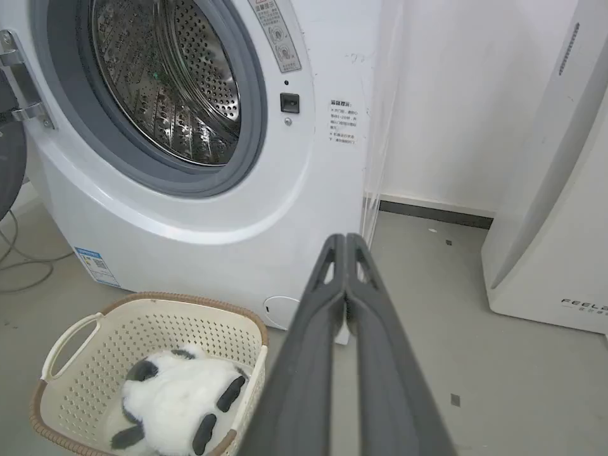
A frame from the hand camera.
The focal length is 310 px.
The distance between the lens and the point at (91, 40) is 51 cm.
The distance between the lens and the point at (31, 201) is 114 cm.
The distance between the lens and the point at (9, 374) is 64 cm.
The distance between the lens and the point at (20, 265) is 88 cm.
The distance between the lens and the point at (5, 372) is 64 cm.
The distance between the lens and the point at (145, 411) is 47 cm.
